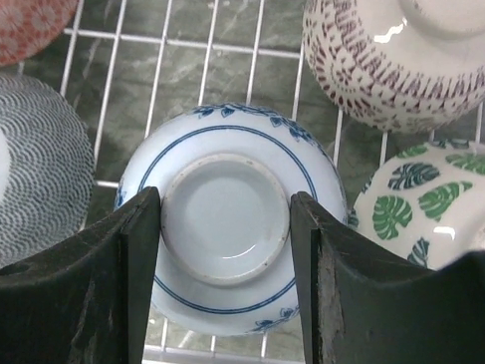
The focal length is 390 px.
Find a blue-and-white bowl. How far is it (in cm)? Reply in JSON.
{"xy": [227, 254], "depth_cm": 14.5}
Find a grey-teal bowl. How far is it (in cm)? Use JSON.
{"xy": [8, 165], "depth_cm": 17.1}
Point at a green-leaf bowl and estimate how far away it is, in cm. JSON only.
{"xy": [435, 198], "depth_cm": 17.4}
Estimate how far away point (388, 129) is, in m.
0.212
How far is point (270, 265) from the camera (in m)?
0.144
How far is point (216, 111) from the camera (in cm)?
17.4
